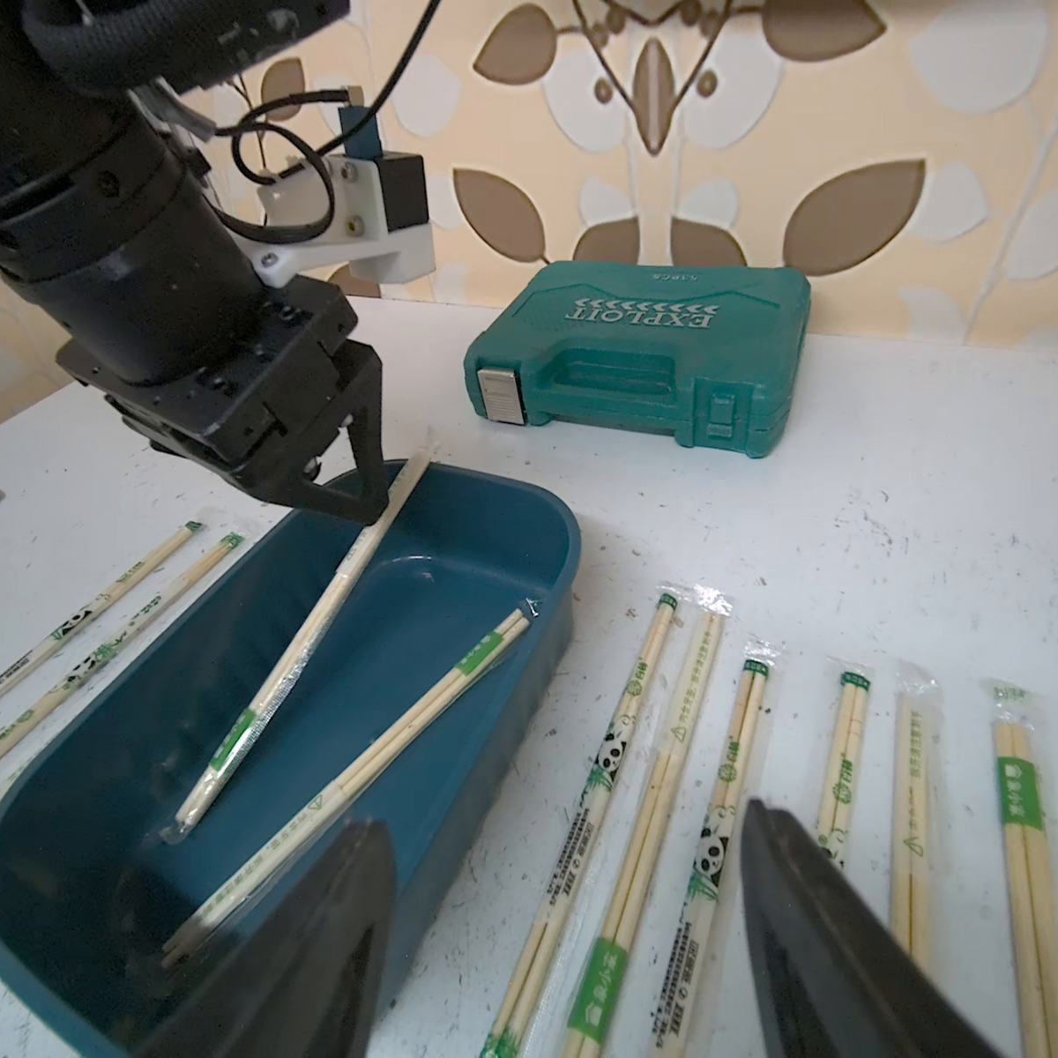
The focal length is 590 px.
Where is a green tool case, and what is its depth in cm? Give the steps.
Position in the image: (627, 346)
Edge pixels: (493, 324), (797, 366)
Size in the image = sqrt((797 - 493)^2 + (366 - 324)^2) = 307 px
Physical size: about 23.8 cm
Depth = focal length * physical size / size in the image = 590 * 23.8 / 307 = 45.7 cm
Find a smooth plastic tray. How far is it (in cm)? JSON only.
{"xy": [80, 890], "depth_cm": 24.6}
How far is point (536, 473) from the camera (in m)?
0.434
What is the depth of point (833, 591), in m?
0.325
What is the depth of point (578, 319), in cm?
48.0
